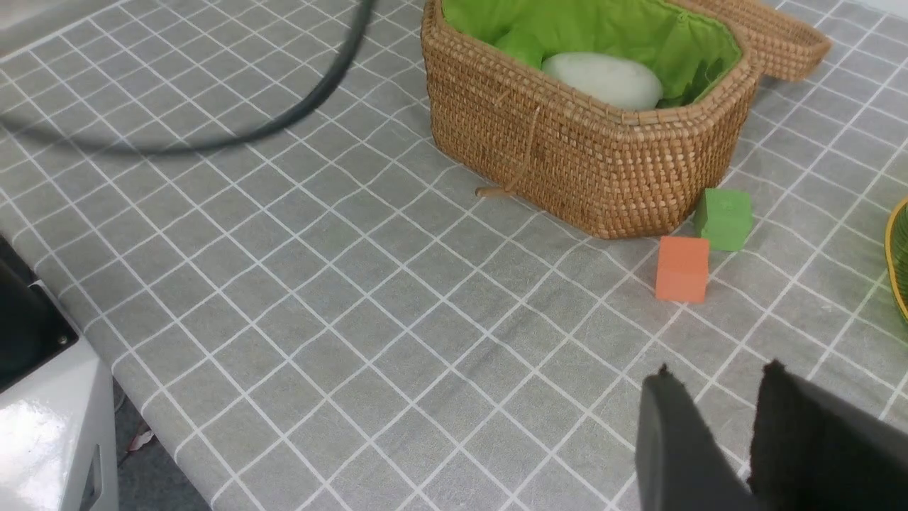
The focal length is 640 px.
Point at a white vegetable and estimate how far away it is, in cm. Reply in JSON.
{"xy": [602, 77], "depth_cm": 55.6}
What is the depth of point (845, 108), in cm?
62.9
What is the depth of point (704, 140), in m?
0.463
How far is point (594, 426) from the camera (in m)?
0.442
